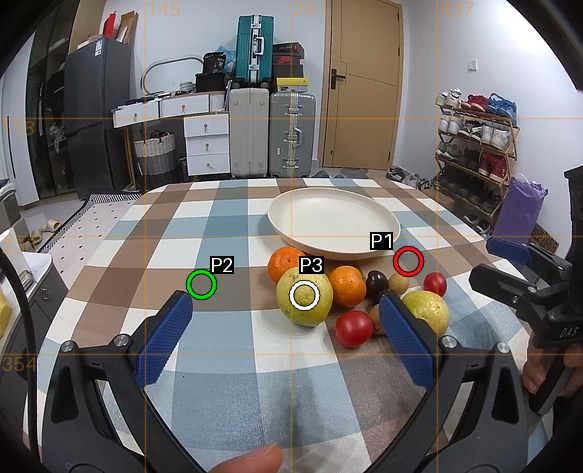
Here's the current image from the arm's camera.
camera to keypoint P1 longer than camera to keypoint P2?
Yep

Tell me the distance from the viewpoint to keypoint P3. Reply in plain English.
Approximately 7.4 inches.

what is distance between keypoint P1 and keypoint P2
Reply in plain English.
Best guess: 11.8 inches.

